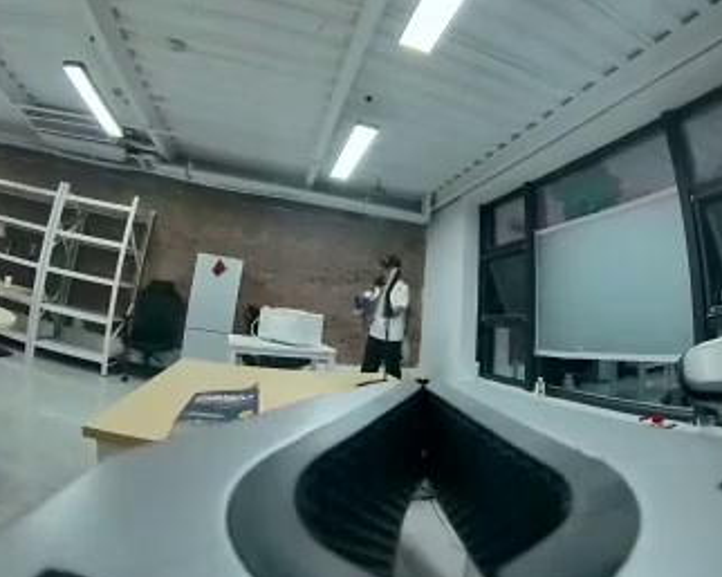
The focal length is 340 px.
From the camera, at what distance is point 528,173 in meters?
3.16

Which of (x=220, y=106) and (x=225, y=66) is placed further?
(x=220, y=106)

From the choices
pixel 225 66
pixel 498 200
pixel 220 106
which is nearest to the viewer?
pixel 225 66

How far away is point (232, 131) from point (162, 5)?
1.85 m

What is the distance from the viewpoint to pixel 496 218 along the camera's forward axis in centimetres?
400.9

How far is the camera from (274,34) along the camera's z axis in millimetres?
2023

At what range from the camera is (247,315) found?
4.12 metres

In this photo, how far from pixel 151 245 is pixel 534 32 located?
15.803ft

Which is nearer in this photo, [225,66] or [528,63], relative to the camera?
[528,63]

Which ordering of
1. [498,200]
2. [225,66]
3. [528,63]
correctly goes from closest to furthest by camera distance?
1. [528,63]
2. [225,66]
3. [498,200]

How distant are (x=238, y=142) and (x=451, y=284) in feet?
10.60

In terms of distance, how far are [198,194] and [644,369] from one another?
5280 millimetres

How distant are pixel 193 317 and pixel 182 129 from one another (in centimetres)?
221.4

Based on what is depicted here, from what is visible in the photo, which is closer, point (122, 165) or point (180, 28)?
point (180, 28)

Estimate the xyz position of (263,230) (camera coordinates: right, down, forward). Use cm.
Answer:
(-134.5, -76.5, 460.1)

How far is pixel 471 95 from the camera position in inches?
94.60

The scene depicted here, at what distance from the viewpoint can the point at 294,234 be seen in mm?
4704

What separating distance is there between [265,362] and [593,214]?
3.84m

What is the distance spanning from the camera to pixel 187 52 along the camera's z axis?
2.29 m

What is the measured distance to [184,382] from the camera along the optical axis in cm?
118.9

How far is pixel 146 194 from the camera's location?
13.817 feet

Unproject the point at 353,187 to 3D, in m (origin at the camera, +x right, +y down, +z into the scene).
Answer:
(-0.139, -1.465, 4.836)

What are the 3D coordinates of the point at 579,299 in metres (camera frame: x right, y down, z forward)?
(1.925, 0.170, 2.675)
